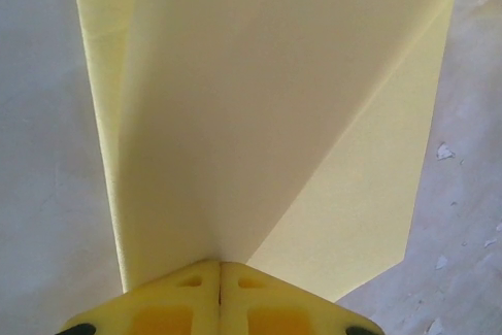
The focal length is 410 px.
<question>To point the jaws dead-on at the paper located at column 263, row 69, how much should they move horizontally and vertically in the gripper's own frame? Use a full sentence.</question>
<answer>In the gripper's frame, pointing the fingers straight at the paper located at column 263, row 69 calls for a shift of 8 mm right and 48 mm up.</answer>
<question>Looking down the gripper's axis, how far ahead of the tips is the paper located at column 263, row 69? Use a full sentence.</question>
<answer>The along-axis distance from the fingertips to the paper located at column 263, row 69 works out to 8 mm.</answer>
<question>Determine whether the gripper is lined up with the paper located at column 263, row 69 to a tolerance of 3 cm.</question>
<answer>No</answer>
